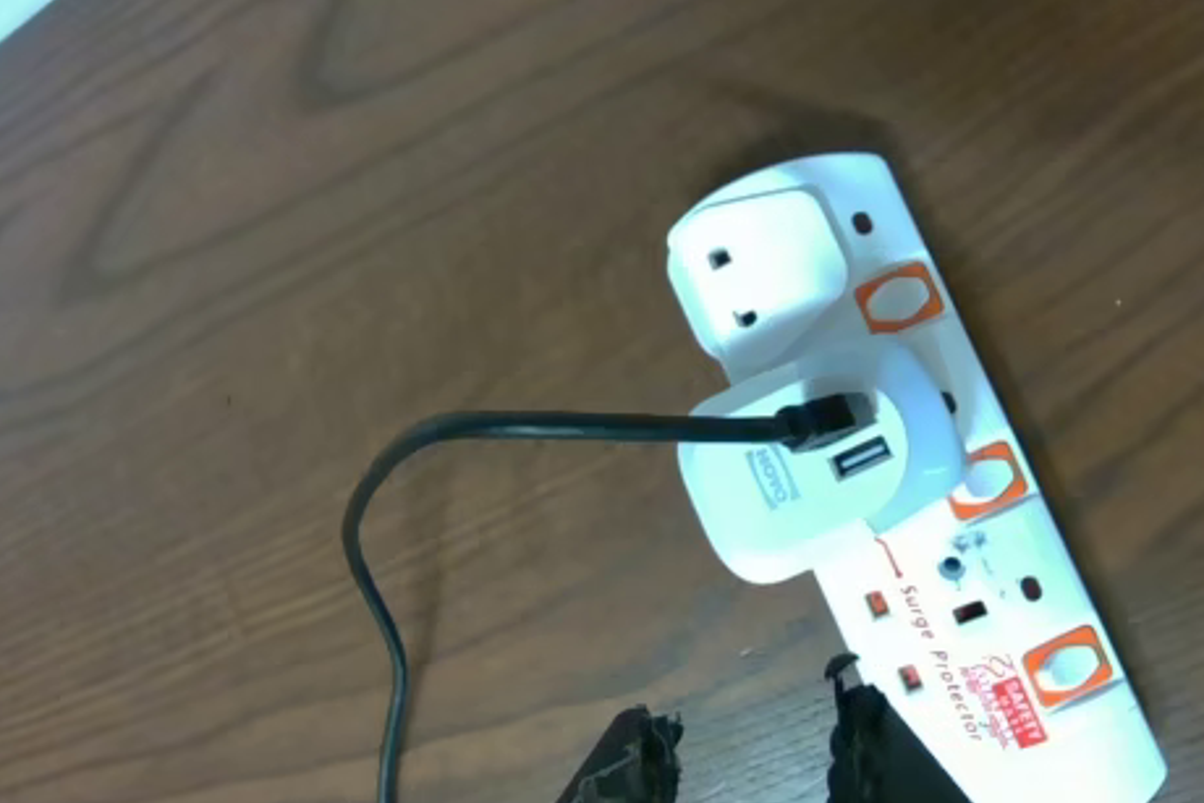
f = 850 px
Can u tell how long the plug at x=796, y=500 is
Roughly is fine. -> Approx. 3 inches
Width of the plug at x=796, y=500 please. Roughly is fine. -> Approx. 2 inches
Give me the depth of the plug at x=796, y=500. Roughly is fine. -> Approx. 8 inches
